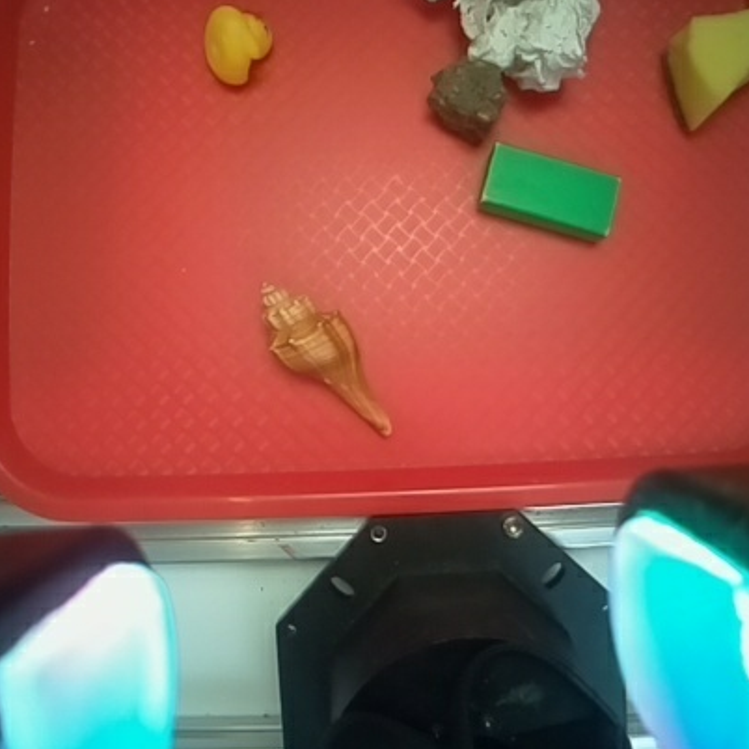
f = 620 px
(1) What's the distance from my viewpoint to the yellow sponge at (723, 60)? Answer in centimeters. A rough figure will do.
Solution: 27
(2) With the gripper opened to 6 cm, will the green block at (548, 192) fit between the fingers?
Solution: yes
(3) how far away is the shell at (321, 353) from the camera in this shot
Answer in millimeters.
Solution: 271
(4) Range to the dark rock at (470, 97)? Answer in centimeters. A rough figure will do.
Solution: 27
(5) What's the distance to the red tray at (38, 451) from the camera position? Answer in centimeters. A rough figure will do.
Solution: 28
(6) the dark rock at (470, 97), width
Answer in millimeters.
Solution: 35
